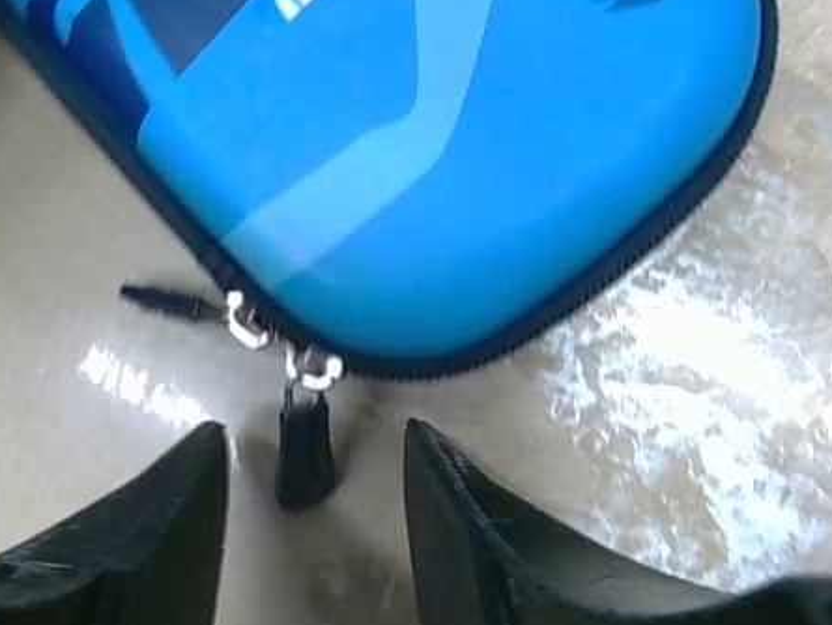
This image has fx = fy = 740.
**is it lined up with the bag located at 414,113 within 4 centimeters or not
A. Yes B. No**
B

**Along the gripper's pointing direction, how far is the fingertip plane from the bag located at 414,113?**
16 millimeters

